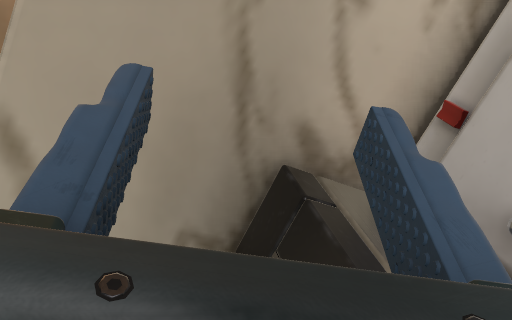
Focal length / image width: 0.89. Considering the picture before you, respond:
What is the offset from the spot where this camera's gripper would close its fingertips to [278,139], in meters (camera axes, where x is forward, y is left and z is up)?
(0.194, -0.016, 0.000)

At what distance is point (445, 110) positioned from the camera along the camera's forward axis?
1.114 ft

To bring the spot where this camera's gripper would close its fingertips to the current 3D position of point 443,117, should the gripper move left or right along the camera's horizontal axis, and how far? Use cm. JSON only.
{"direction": "right", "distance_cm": 13.7}

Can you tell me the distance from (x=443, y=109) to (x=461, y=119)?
0.064ft

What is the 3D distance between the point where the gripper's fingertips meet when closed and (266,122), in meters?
0.185

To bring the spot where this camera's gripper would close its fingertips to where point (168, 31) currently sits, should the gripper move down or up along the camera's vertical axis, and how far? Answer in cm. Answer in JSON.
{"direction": "up", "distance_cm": 6.5}

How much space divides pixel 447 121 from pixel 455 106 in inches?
0.47

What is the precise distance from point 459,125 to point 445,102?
0.86 inches

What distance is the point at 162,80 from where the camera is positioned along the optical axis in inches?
11.85

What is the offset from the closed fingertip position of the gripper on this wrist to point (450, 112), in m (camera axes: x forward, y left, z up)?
(0.182, -0.141, 0.019)

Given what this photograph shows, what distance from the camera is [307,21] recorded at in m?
0.309

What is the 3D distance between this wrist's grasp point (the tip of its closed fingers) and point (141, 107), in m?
0.042

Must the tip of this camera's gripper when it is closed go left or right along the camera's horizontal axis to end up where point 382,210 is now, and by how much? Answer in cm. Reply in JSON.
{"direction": "right", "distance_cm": 3.4}

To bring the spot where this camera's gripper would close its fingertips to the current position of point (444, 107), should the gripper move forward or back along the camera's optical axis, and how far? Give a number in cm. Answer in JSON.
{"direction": "forward", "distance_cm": 18.8}

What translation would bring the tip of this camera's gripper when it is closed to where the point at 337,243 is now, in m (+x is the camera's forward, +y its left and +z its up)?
(0.106, -0.045, -0.063)

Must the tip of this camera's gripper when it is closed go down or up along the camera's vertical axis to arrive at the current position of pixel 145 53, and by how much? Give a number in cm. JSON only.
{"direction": "up", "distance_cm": 5.2}

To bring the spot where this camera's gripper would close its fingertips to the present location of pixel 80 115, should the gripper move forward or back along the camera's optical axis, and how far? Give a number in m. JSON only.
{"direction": "back", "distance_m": 0.041}

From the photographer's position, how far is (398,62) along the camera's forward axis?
1.123 feet

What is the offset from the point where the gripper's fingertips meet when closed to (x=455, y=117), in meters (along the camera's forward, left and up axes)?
(0.177, -0.142, 0.015)

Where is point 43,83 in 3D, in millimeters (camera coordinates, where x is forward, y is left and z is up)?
(282, 131, 47)
